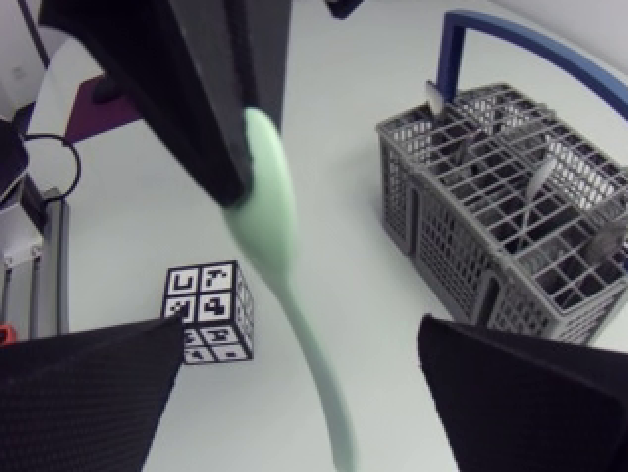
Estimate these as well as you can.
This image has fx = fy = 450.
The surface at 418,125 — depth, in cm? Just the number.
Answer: 35.2
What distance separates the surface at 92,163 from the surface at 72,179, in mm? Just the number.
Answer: 39
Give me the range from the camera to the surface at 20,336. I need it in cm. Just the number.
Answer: 35.2
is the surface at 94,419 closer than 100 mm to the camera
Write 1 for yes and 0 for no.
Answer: 1
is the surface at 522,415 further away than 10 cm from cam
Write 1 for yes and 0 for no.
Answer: 0
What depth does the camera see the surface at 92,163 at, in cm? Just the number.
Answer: 59.6
